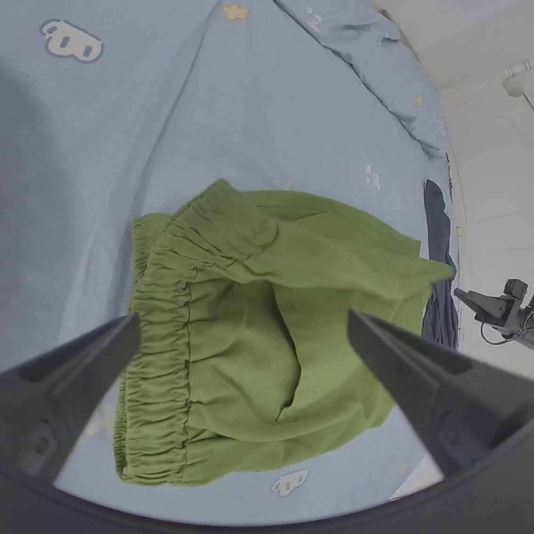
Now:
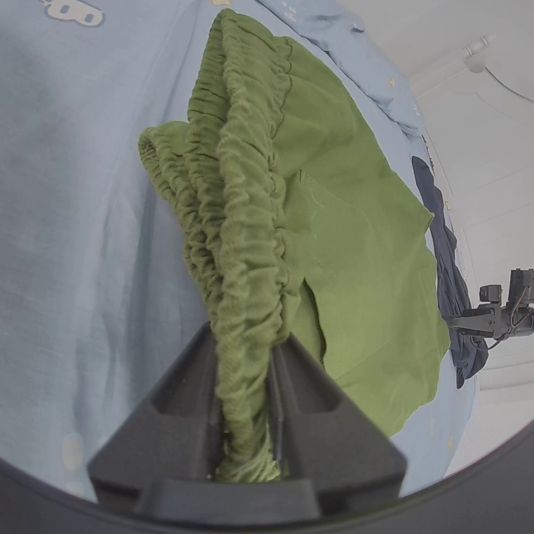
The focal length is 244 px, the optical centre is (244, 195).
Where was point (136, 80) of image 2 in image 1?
[126, 122]
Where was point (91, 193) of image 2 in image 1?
[76, 237]
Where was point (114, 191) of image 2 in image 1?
[95, 236]
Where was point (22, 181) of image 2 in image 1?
[24, 224]
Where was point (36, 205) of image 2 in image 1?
[34, 245]
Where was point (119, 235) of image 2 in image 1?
[97, 272]
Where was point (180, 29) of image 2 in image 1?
[181, 56]
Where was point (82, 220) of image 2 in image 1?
[69, 259]
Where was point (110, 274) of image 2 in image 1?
[88, 301]
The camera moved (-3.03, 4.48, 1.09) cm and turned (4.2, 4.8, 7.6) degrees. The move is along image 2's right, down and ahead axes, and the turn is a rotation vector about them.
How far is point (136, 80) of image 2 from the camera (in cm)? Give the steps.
Same point in image 1: (126, 122)
Lens distortion: too large to triangulate
Estimated depth ≈ 13.5 cm
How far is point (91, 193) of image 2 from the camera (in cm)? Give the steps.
Same point in image 1: (76, 237)
Lens distortion: too large to triangulate
Estimated depth ≈ 9.7 cm
